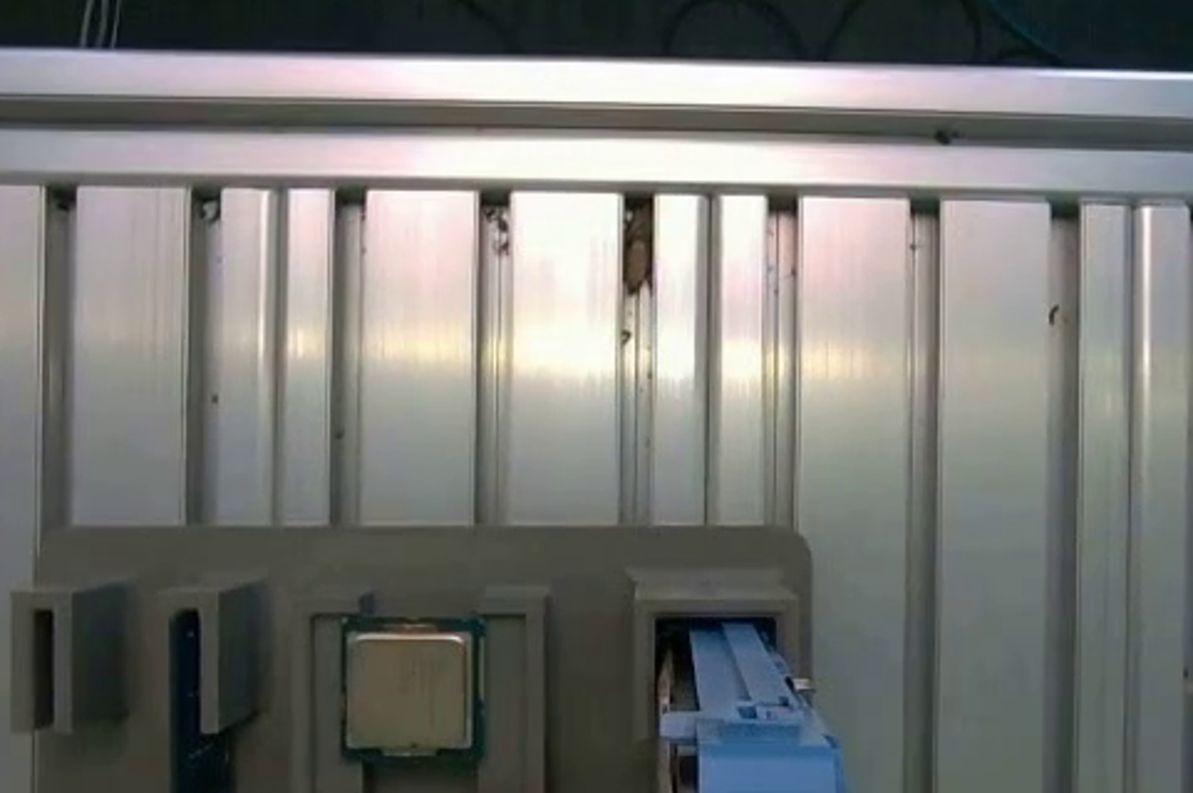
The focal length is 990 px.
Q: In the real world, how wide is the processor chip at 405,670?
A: approx. 3.3 cm
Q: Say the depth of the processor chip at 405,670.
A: approx. 25.0 cm
